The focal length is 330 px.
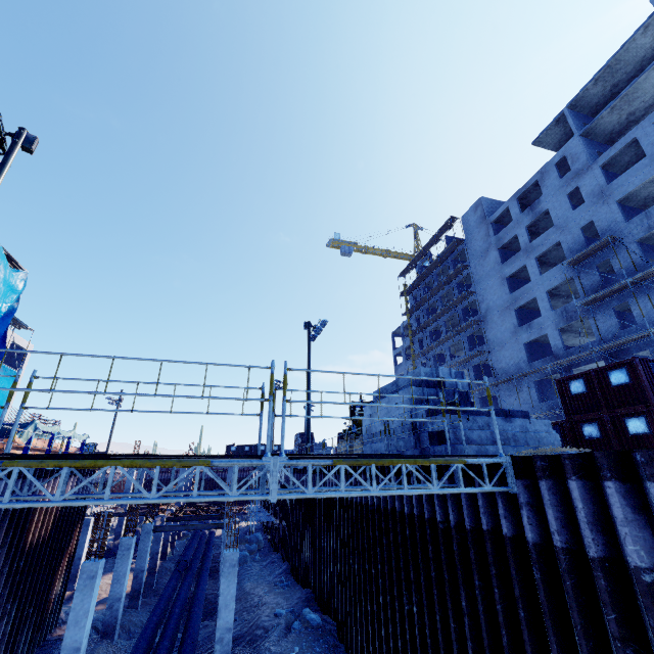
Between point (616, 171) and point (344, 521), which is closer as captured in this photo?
point (344, 521)

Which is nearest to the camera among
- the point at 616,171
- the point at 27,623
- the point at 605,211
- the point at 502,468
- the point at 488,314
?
the point at 502,468

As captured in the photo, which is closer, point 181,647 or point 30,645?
point 181,647

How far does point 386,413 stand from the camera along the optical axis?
11805mm

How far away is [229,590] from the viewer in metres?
12.9

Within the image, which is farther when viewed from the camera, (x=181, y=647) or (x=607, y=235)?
(x=607, y=235)

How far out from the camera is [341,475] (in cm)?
477

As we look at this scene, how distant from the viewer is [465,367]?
42375mm

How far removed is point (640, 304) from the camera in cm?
2444

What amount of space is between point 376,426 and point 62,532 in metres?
15.8

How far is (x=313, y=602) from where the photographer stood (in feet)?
50.7

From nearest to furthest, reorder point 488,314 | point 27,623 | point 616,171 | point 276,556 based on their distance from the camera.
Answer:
point 27,623 → point 276,556 → point 616,171 → point 488,314

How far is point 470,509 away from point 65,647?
14.5m

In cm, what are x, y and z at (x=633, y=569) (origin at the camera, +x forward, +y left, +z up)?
(382, -358, -284)

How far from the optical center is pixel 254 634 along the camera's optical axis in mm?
13516

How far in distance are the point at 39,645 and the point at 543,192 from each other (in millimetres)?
48498

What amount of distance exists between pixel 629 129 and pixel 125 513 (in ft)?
188

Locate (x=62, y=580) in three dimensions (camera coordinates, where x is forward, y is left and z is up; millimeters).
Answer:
(15938, 12875, -12376)

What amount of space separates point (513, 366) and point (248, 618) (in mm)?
32227

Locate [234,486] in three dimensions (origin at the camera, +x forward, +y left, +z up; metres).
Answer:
(4.34, 1.23, -2.12)

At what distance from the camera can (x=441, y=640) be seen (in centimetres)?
684

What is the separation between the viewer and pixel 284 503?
84.3ft

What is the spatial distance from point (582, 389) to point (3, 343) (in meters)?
41.7
